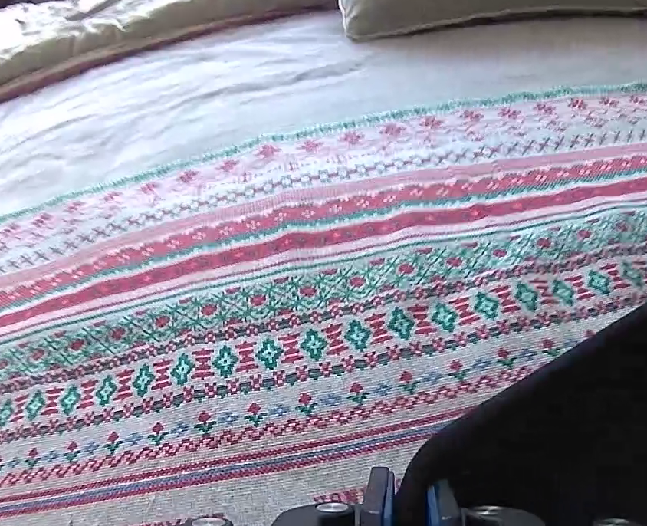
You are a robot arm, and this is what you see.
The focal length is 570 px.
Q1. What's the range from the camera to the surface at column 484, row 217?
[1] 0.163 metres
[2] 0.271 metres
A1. 2

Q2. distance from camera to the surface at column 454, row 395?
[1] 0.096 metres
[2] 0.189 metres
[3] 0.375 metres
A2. 2

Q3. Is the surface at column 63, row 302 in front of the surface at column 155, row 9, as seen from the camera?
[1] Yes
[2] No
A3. 1

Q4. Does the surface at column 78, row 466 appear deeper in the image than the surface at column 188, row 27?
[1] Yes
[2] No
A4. 2

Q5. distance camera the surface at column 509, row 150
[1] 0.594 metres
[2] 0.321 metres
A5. 2

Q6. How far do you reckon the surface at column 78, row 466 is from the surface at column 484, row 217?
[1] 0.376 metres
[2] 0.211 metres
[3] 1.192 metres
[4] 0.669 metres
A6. 2

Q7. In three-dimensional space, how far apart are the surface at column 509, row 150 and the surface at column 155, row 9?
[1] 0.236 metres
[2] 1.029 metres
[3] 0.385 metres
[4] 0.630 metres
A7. 4

